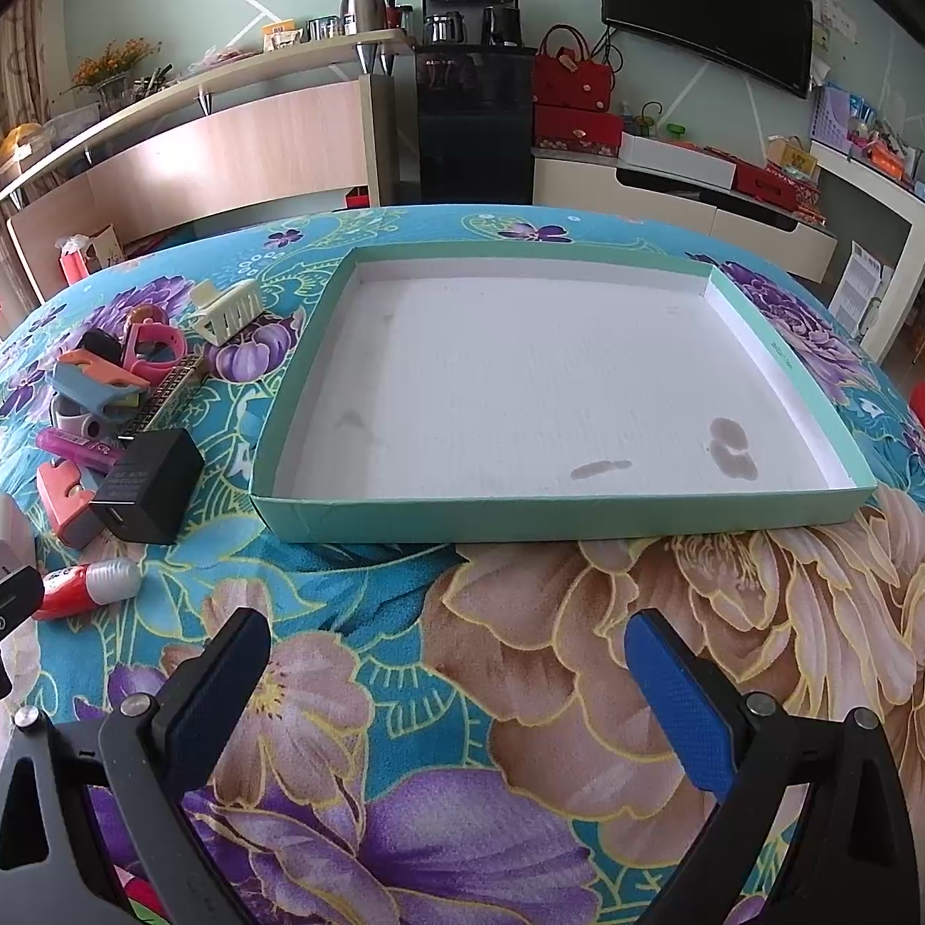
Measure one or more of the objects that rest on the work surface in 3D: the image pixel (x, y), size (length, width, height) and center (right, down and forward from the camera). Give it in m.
shallow green white tray: [497, 390]; [0.338, 0.239, 0.028]; [0.082, -0.067, 0.232] m

